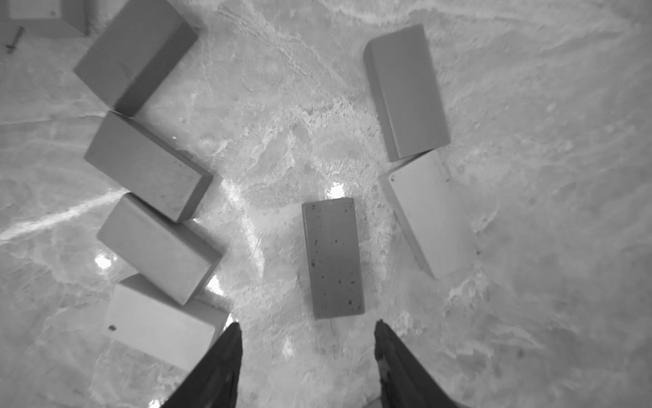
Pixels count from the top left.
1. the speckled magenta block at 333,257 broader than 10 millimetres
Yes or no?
yes
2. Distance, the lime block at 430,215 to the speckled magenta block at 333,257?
55 millimetres
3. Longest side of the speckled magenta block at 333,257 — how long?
60 millimetres
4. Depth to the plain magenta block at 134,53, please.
119 millimetres
